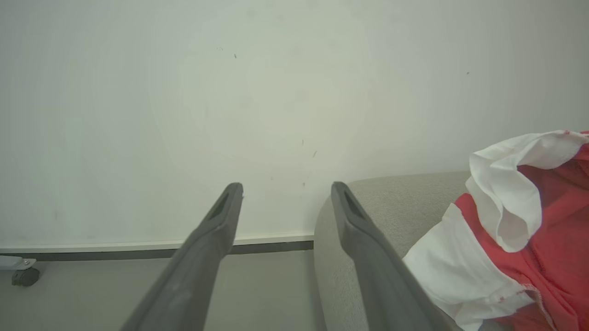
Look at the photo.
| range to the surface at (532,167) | 8 in |
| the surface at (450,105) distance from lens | 21 in |
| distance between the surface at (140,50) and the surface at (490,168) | 25 in |
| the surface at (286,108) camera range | 21 in |
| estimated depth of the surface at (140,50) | 19 in |
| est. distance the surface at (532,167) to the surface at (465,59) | 17 in |
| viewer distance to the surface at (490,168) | 8 in |
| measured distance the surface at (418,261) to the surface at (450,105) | 19 in |
